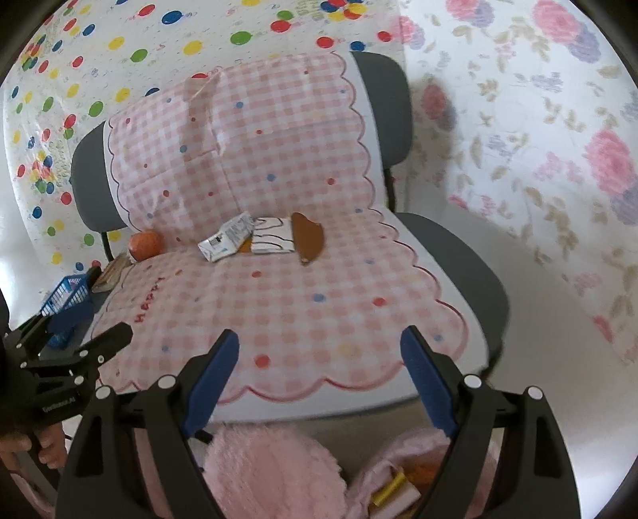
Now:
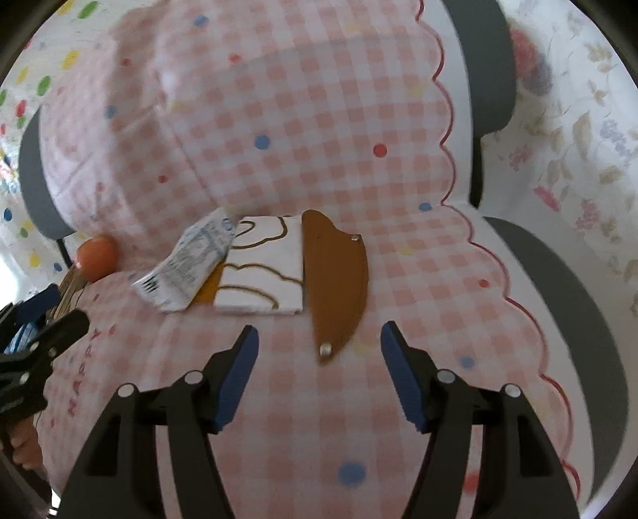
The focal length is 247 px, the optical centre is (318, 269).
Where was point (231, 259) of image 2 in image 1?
[256, 233]
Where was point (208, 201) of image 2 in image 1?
[236, 209]
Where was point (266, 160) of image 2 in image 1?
[272, 187]
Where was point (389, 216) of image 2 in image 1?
[337, 216]
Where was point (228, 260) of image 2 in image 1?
[254, 234]
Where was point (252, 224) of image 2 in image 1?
[264, 221]
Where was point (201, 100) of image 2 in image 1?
[240, 152]
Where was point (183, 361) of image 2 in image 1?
[235, 272]
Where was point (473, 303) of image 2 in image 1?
[375, 244]
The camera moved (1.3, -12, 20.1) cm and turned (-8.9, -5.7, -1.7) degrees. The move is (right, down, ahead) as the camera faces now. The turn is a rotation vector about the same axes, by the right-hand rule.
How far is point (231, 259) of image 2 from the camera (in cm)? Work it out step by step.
Same point in image 1: (256, 233)
Lens distortion: small
Corrected for the turn = (256, 233) rotated by (8.9, 5.7, 1.7) degrees = (282, 192)
Shift in y = 192 - 259 = -67 px
Pixels from centre = 192 - 269 = -77 px
Depth = (focal length * move down - pixels from centre * move ahead) / shift = (247 * (-12) - (-77) * 20.1) / (-67) = (-2964 - (-1547.7)) / (-67) = -1416.3 / (-67) = 21.1 cm
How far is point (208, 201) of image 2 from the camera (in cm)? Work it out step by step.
Same point in image 1: (236, 209)
Lens distortion: too large to triangulate
Depth: about 25.7 cm
